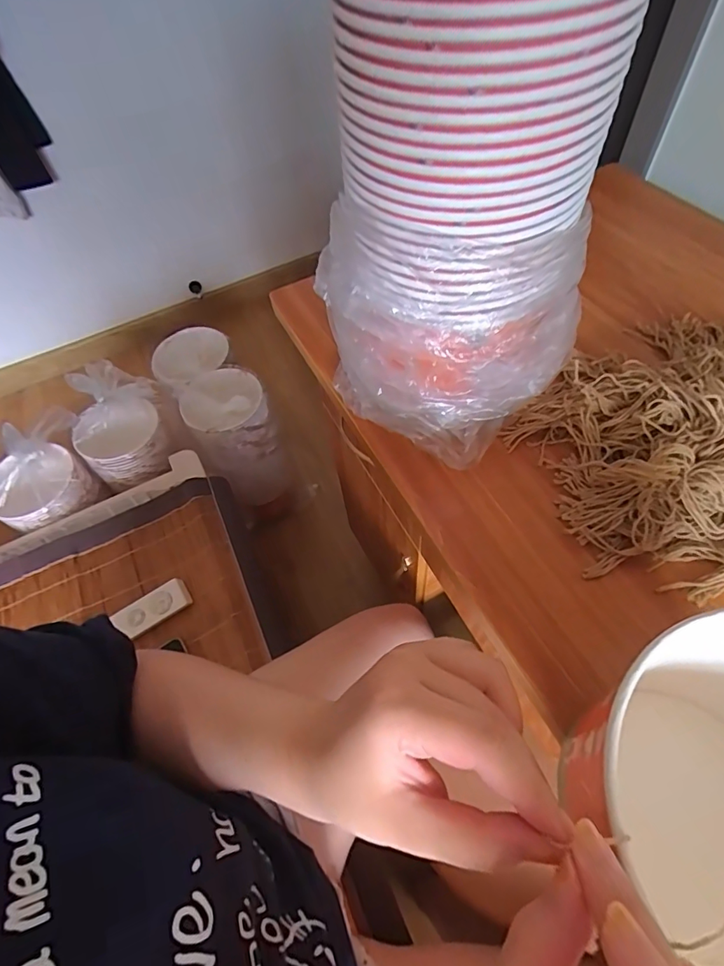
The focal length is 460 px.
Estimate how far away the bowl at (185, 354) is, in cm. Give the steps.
Edges: (152, 371), (227, 336)
Actual size ≈ 18.5 cm
Size in pixels = √((227 − 152)² + (371 − 336)²) = 83 px
Distance from the camera = focal length × actual size / size in pixels = 460 × 18.5 / 83 = 102.5 cm
